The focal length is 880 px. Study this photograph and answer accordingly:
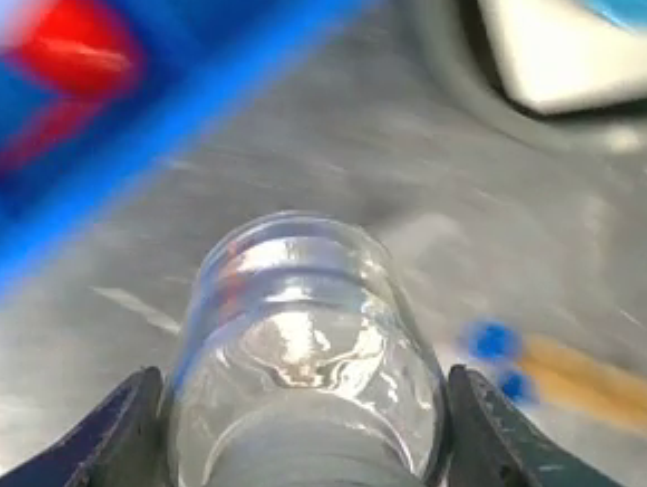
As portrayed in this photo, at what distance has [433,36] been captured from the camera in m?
0.308

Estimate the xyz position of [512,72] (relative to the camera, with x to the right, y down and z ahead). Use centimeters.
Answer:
(7.3, -6.6, 34.1)

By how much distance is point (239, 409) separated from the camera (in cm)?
12.8

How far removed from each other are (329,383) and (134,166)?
0.482ft

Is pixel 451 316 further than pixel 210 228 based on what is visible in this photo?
Yes

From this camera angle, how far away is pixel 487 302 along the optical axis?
15.11 inches

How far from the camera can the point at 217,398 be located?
130mm

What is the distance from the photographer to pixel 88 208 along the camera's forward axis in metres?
0.254

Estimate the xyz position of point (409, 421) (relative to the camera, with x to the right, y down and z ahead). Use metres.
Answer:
(0.013, 0.027, 0.131)

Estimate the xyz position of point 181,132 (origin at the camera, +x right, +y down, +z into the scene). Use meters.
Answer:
(-0.042, -0.033, 0.261)

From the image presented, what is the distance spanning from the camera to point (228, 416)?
0.128 m

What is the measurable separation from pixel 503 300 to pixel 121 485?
30.2 centimetres

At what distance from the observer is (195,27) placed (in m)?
0.340

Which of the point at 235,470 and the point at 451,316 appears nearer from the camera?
the point at 235,470

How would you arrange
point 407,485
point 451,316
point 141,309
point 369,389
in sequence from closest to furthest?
point 407,485 < point 369,389 < point 141,309 < point 451,316

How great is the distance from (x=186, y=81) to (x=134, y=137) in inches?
1.67

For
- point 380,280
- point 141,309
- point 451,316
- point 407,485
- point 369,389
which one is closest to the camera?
point 407,485

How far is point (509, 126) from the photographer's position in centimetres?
31.6

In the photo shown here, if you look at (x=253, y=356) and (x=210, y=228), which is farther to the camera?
(x=210, y=228)

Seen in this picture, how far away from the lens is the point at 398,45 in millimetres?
369

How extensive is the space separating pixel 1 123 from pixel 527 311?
0.232 metres

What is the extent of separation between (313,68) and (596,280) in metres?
0.161

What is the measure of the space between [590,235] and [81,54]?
234mm
